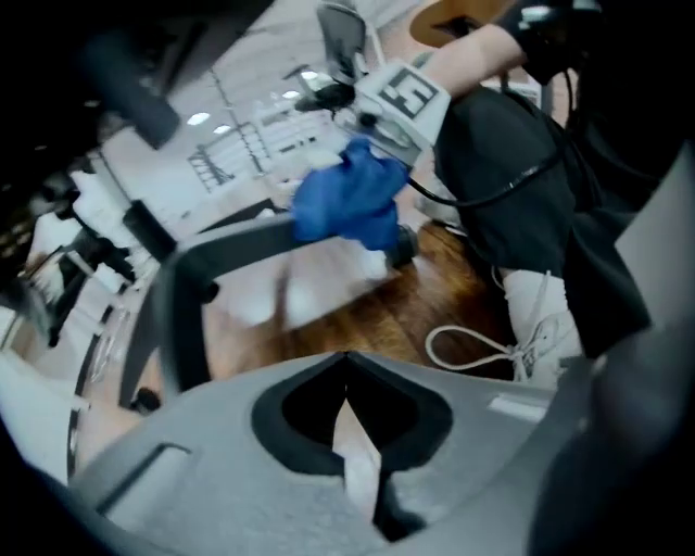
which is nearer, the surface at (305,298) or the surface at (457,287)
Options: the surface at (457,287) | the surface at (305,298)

the surface at (457,287)

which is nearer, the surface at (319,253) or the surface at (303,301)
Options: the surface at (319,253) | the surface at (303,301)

the surface at (303,301)

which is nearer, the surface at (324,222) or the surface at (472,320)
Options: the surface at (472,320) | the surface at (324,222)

the surface at (324,222)

